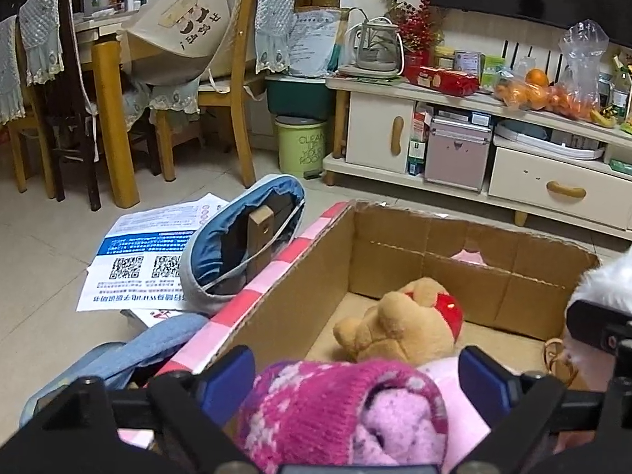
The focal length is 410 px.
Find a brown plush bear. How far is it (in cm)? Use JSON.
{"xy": [405, 323], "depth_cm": 24.0}
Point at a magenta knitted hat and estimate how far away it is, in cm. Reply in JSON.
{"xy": [328, 411], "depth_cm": 11.3}
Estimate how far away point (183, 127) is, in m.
1.609
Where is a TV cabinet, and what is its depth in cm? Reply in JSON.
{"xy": [526, 169], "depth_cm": 117.8}
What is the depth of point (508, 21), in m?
1.196
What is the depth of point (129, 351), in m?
0.268
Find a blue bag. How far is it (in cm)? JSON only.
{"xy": [245, 246], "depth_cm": 49.9}
